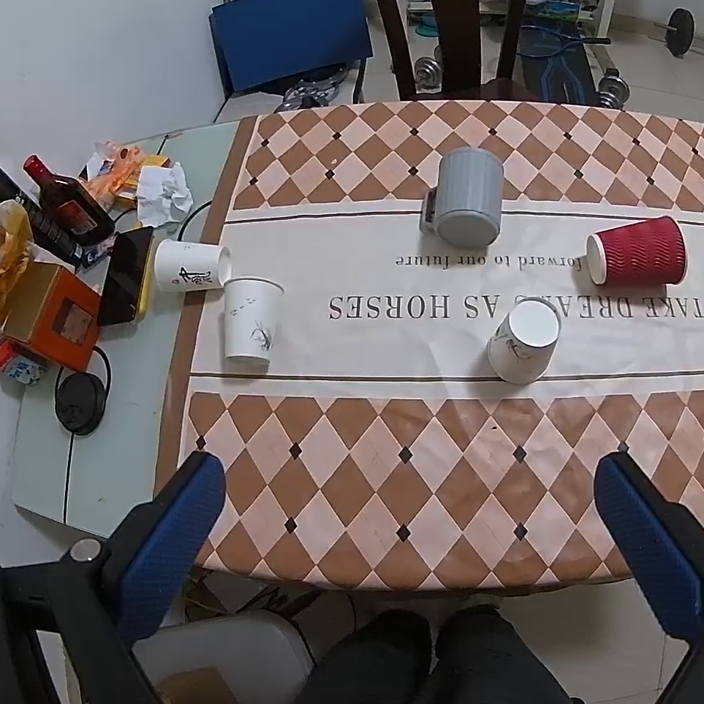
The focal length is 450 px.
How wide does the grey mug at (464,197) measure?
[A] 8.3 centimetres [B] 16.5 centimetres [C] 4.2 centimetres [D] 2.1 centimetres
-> [A] 8.3 centimetres
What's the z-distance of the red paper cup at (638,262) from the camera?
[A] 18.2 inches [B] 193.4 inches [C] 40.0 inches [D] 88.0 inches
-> [A] 18.2 inches
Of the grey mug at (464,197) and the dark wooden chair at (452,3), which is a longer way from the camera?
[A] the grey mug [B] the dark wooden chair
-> [B] the dark wooden chair
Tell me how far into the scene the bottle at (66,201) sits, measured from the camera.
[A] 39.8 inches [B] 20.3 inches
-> [B] 20.3 inches
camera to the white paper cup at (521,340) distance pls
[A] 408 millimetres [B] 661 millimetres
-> [A] 408 millimetres
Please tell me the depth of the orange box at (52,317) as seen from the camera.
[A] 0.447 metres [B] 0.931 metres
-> [A] 0.447 metres
